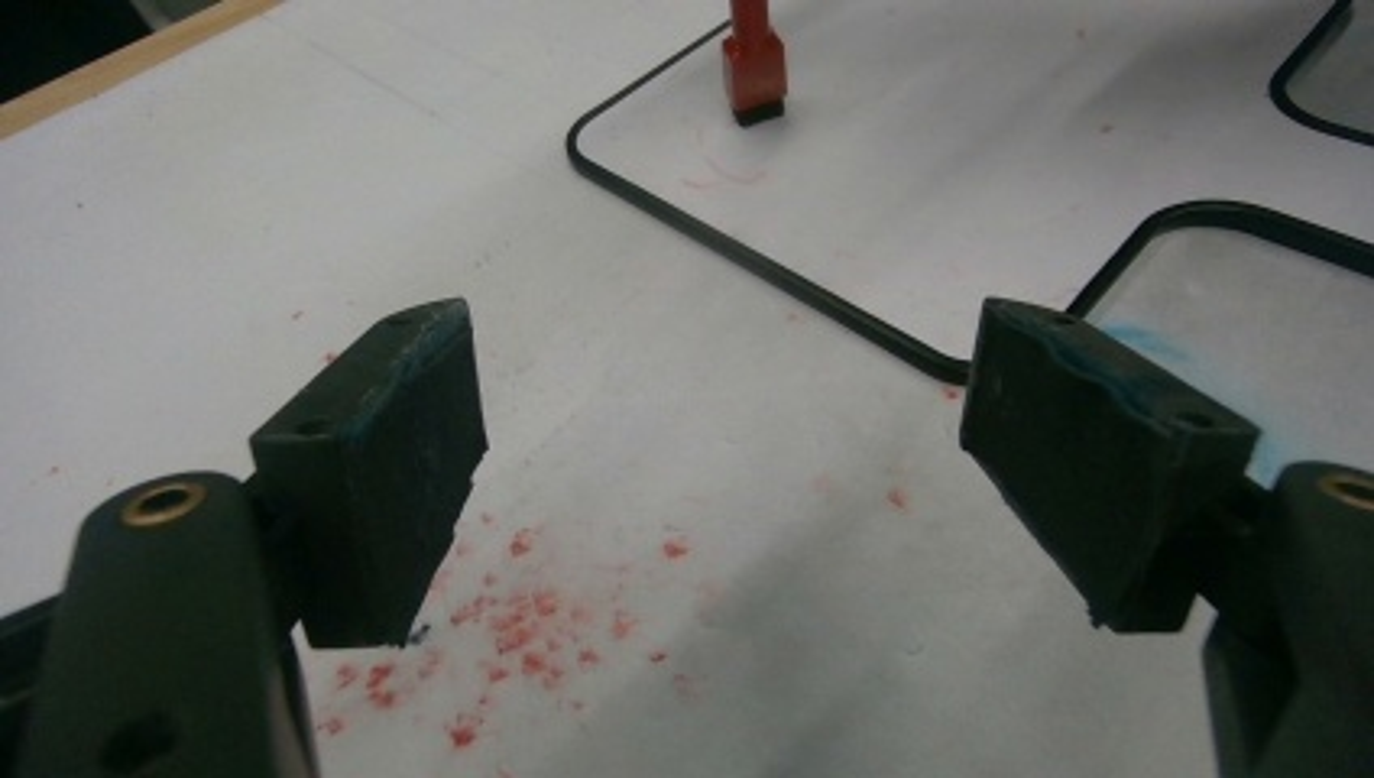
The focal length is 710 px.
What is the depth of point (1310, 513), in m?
0.067
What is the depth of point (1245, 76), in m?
0.197
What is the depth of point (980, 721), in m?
0.116
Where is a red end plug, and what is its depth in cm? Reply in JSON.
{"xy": [756, 59], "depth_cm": 20.0}
